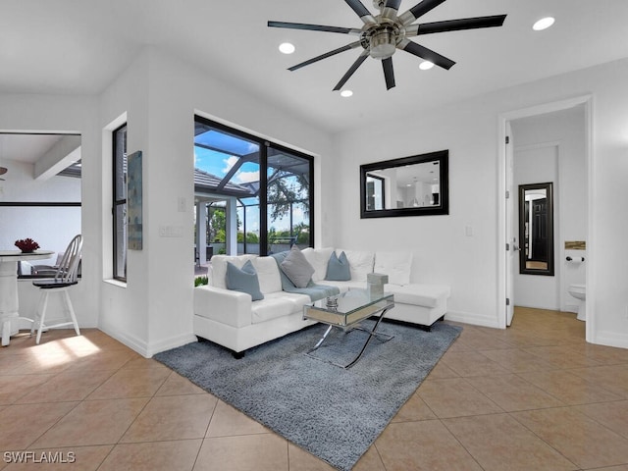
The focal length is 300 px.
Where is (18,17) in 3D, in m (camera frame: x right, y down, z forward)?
(-2.30, -1.70, 2.32)

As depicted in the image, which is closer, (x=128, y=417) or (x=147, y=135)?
(x=128, y=417)

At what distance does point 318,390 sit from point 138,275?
6.48 ft

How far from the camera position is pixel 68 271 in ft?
11.0

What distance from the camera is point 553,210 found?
4402 mm

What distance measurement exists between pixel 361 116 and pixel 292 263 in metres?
2.40

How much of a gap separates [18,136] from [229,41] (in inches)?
119

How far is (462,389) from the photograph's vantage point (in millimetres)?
2133

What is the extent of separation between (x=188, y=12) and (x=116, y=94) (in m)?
1.52

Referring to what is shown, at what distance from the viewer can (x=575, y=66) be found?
3.04 m

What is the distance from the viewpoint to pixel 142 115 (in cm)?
279

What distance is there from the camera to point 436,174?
13.3ft

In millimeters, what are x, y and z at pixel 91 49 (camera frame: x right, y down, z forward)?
(-2043, -1709, 2742)

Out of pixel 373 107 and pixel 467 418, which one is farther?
pixel 373 107

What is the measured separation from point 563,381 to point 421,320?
1.30 m

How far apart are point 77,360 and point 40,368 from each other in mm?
237

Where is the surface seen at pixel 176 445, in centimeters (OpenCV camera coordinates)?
(-72, 110, 156)

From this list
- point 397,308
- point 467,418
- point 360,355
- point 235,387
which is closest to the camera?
point 467,418

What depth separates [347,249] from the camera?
4855 millimetres

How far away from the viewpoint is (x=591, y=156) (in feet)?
9.98

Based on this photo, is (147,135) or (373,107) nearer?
(147,135)

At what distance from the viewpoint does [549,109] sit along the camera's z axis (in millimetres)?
3289

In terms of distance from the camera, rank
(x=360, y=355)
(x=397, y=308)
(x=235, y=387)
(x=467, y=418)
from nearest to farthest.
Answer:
(x=467, y=418)
(x=235, y=387)
(x=360, y=355)
(x=397, y=308)
